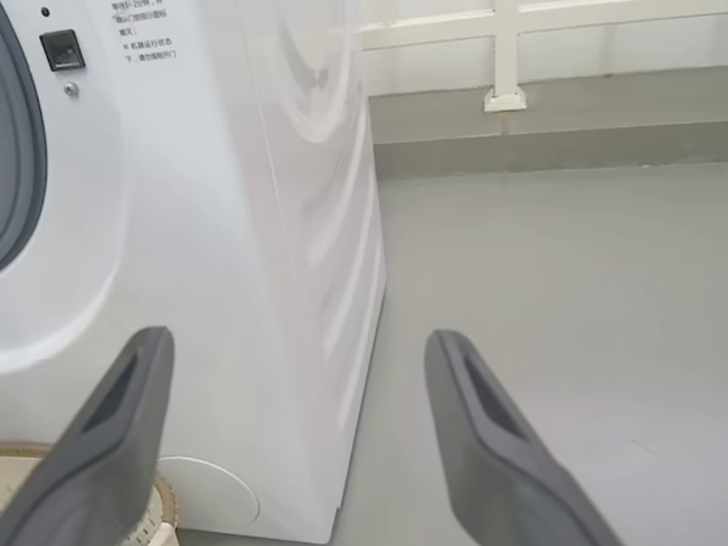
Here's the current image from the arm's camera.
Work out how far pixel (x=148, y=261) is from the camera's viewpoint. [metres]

0.402 metres

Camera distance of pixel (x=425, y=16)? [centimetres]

122.9 centimetres

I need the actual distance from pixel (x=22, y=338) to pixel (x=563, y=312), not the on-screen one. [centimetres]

63.0 centimetres

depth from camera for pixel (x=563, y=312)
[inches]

33.0 inches

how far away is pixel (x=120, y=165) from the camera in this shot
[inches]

15.2 inches

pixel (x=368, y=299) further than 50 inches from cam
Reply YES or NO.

NO

